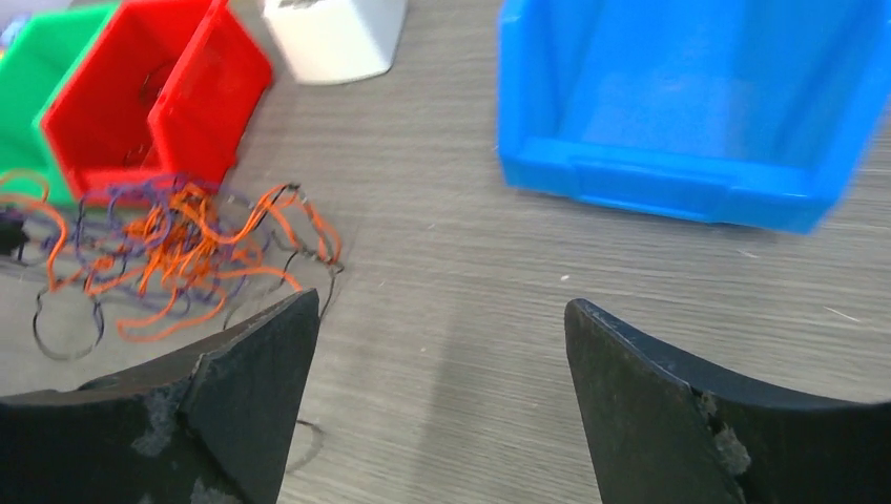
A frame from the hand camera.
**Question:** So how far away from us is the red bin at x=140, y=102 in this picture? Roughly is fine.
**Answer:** 407mm.

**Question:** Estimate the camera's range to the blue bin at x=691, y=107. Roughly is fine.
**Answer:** 284mm.

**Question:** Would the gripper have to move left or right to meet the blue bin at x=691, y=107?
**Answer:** Right.

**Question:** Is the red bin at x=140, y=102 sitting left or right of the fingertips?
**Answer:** Left.

